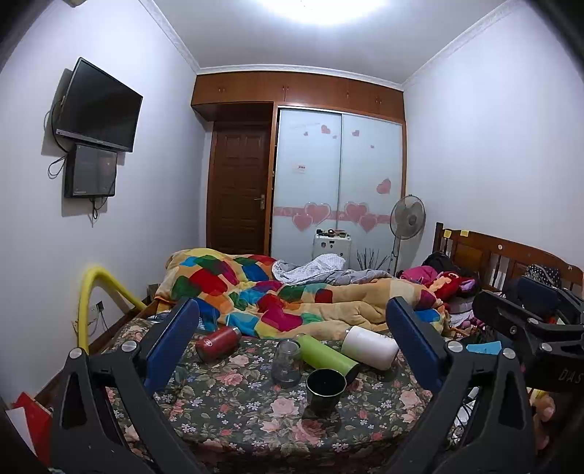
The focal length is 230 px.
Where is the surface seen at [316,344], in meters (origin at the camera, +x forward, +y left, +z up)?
(0.481, -0.054, -0.256)

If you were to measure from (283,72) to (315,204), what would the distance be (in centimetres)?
160.9

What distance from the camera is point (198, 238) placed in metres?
2.921

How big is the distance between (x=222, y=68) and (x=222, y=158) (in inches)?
49.03

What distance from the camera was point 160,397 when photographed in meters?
0.350

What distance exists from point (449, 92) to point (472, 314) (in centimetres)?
174.8

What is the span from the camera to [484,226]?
1087mm

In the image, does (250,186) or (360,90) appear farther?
(250,186)

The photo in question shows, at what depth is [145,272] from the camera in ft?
5.268

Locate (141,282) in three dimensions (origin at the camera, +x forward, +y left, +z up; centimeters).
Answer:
(153.9, 126.7, -39.9)

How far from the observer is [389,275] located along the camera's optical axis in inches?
43.54

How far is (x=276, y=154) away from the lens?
7.489 ft

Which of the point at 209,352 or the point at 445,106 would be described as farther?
the point at 445,106

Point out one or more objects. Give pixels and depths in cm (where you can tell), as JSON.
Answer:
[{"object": "green bottle", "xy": [326, 355], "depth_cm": 44.5}, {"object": "dark cup", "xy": [326, 386], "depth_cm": 35.7}, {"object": "white bottle", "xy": [371, 346], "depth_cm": 45.2}, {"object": "clear glass", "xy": [285, 364]}, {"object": "patchwork quilt", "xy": [277, 295], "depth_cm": 96.3}, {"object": "floral bedsheet", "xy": [233, 412], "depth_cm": 32.3}]

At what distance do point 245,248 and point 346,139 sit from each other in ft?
6.261

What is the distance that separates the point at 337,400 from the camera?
0.317m

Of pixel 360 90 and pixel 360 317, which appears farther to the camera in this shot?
pixel 360 90

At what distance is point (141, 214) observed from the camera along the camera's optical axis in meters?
1.532
